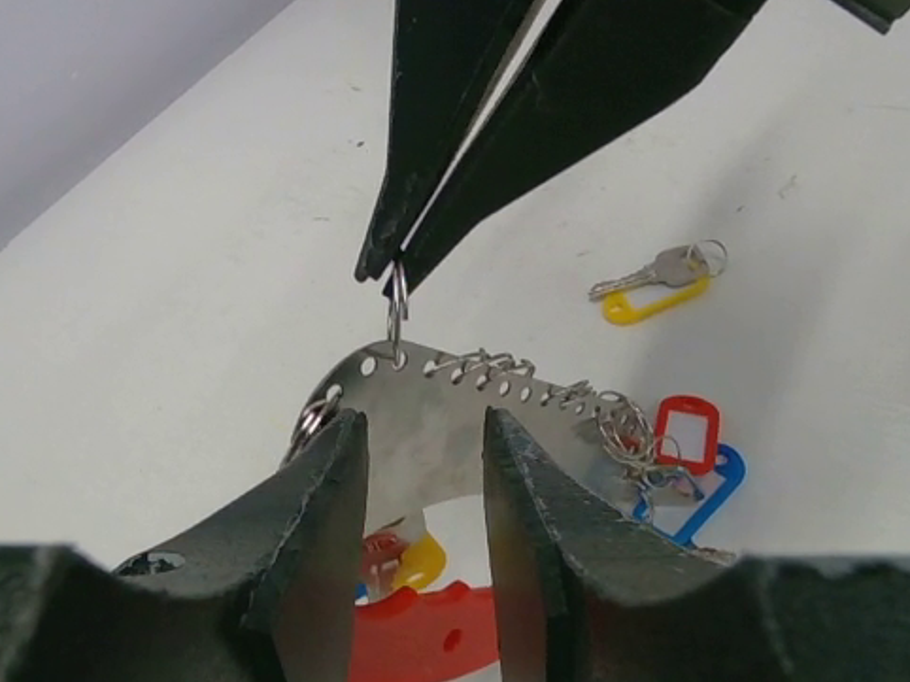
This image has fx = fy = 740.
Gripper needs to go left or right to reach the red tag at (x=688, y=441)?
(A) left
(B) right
B
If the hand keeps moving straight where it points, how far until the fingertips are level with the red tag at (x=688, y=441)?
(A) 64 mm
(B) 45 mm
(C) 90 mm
A
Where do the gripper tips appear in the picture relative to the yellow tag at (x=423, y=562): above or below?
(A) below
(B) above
B
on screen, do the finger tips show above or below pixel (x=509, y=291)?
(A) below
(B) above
A
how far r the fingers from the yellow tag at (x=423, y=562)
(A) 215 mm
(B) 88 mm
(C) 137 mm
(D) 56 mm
D
